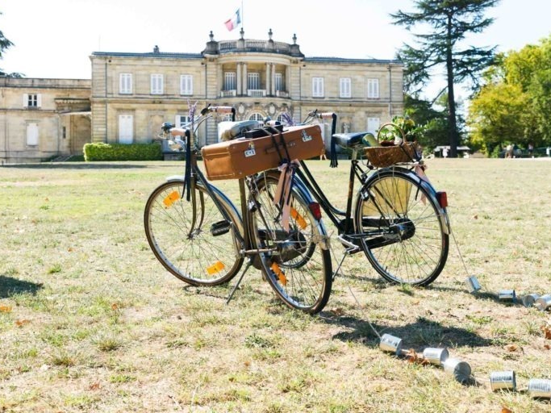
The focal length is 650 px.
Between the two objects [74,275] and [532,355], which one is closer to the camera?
[532,355]

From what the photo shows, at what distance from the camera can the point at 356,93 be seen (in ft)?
186

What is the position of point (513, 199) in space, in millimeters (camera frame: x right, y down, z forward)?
(4377, -126, 11979)

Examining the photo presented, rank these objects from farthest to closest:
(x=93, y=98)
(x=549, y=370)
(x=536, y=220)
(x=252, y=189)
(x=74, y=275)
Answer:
1. (x=93, y=98)
2. (x=536, y=220)
3. (x=74, y=275)
4. (x=252, y=189)
5. (x=549, y=370)

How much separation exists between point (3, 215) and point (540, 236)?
299 inches

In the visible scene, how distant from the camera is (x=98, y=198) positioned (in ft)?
42.3

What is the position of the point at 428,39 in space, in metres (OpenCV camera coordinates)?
(12.11, -13.22, 51.46)

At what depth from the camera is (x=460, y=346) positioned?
3.45 metres

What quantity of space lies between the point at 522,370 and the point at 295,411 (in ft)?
3.77

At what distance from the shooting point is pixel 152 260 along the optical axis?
6.12 m

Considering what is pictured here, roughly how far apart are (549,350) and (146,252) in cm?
420

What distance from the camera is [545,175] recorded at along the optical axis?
68.8 feet

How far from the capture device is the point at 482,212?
32.3ft

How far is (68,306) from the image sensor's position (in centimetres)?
436

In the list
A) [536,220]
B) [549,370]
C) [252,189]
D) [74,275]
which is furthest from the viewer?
[536,220]

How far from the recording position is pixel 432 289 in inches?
190

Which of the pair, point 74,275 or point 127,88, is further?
point 127,88

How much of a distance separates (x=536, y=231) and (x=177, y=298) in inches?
189

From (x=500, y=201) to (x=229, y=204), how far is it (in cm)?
826

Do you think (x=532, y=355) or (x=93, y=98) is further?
(x=93, y=98)

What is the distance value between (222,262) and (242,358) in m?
1.94

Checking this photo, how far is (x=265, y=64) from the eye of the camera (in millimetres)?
52909

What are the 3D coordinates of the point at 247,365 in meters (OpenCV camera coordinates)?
(-0.14, 0.77, 3.15)
